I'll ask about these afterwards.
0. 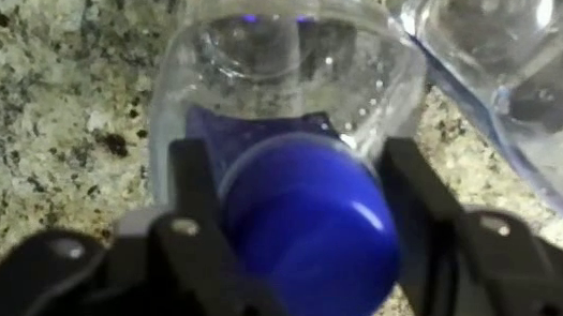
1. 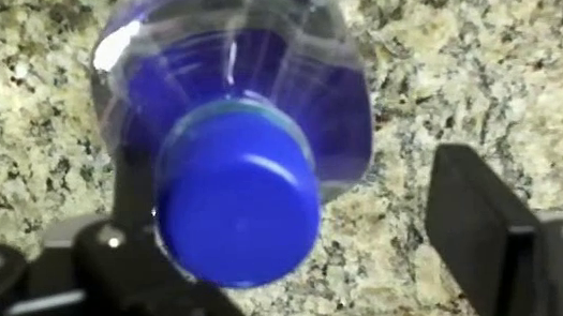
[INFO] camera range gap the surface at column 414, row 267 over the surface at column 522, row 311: 228 millimetres.
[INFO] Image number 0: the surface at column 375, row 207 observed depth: 138 millimetres.
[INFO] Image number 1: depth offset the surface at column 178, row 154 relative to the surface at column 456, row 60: -184 millimetres.
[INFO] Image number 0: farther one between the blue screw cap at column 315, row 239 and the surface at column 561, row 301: The blue screw cap at column 315, row 239.
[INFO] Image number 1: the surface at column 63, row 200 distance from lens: 339 millimetres.
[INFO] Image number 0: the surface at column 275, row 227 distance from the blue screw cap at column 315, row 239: 7 millimetres.
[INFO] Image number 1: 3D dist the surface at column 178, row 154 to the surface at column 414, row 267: 242 millimetres.
